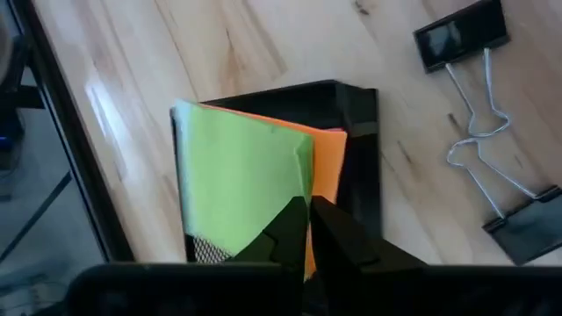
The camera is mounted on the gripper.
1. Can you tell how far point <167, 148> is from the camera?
Somewhere near 24.6 cm.
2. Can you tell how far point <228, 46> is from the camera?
Somewhere near 19.9 cm.
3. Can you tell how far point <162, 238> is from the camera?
Somewhere near 26.6 cm.
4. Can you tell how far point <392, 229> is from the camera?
Somewhere near 15.6 cm.
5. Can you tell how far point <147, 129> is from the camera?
Somewhere near 25.7 cm.
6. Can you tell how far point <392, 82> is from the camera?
Somewhere near 14.7 cm.
